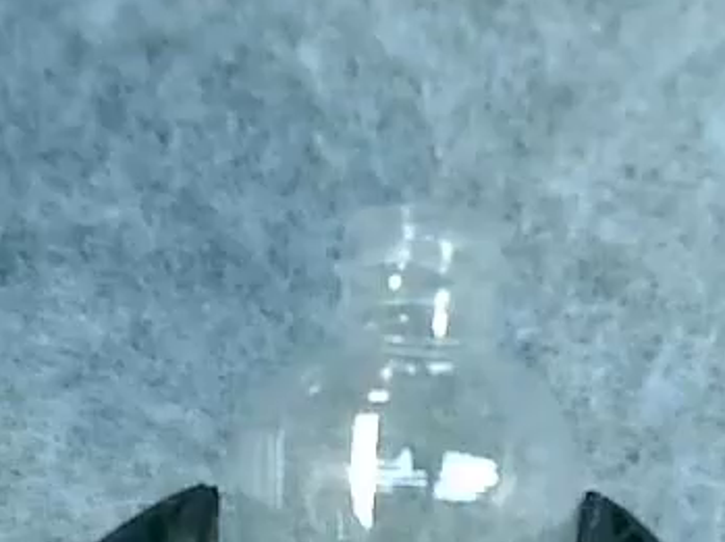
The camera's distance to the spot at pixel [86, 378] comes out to 12.8 centimeters.
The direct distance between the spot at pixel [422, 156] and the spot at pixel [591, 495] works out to 5.2 centimeters.
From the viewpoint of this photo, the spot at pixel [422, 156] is 12.3 centimeters away.
